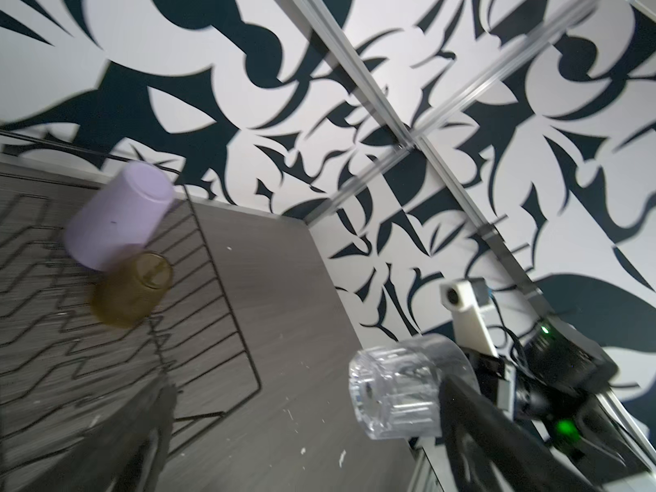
Vertical direction of the dish rack at column 16, row 373 from the lilac tumbler in the frame: down
Horizontal side of the fingertips where the lilac tumbler appears: left
To line up with the gripper, the dish rack at column 16, row 373 should be shifted sideways, as seen in the image, to the right.
